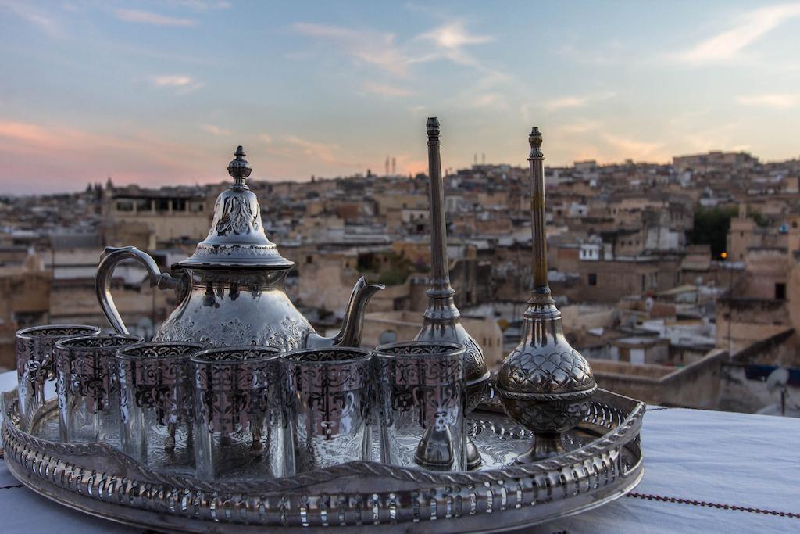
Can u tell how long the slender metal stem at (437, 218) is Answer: 14.4 cm
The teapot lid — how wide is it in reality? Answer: 10.0 cm
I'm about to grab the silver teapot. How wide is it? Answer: 21.7 cm
